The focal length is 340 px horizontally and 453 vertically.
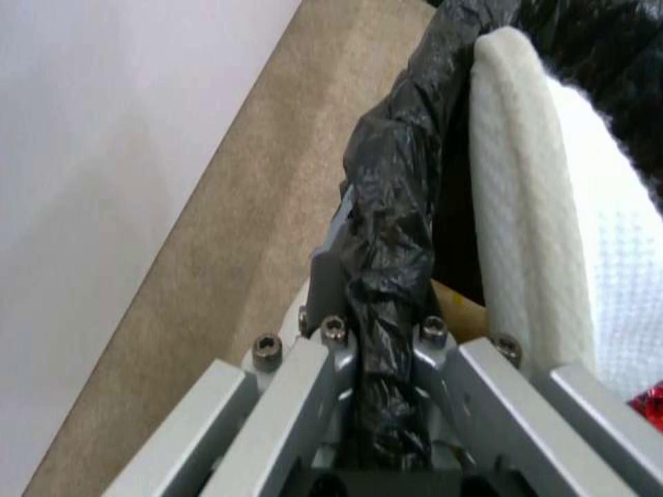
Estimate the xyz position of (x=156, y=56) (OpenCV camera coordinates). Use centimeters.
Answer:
(-16.9, -13.7, 32.2)

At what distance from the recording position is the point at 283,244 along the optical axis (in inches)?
22.30

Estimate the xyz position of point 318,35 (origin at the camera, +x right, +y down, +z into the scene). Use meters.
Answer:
(-0.036, -0.387, 0.825)

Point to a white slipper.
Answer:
(539,208)

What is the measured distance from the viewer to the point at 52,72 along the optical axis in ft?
0.712

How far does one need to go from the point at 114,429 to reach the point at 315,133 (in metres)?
0.497

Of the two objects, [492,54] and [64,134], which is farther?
[64,134]

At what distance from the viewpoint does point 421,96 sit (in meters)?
0.128

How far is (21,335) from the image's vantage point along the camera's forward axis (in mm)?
278

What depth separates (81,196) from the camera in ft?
0.941

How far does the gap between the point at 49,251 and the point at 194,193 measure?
0.953ft

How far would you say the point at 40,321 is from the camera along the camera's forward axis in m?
0.293

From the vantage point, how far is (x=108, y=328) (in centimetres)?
41.8

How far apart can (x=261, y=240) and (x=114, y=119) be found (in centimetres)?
28.6

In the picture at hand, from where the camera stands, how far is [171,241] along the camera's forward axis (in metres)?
0.513

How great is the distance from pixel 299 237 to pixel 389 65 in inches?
18.66

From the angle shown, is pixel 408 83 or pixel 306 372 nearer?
pixel 306 372

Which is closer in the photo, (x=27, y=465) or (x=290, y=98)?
(x=27, y=465)
